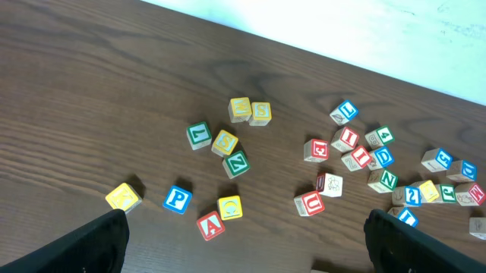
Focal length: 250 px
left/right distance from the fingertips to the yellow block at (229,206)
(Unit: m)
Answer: 0.021 m to the left
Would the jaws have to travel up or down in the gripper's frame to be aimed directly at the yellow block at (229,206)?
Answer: down
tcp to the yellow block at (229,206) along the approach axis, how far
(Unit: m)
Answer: 0.194 m
